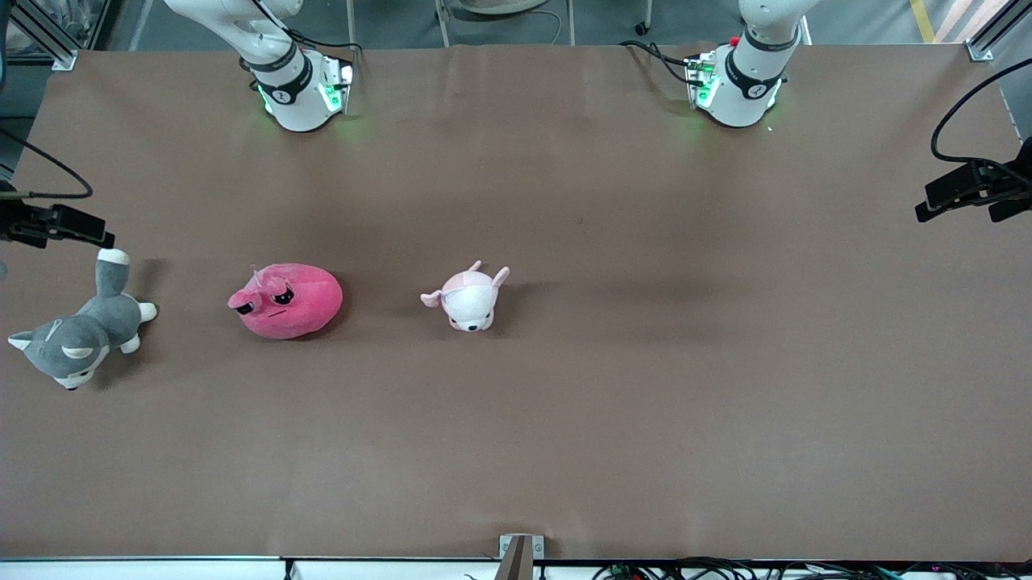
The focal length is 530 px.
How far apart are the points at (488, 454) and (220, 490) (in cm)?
50.9
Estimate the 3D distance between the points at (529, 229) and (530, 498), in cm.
56.2
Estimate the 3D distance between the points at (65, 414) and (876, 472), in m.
1.577
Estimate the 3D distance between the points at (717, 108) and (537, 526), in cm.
101.4
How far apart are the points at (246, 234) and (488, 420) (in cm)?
69.1
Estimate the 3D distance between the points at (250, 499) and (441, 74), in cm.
104.9
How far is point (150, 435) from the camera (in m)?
1.045
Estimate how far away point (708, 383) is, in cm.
106.0
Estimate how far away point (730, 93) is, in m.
1.208
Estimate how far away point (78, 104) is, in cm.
133.3
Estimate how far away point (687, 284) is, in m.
1.137
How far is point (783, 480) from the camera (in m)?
0.992
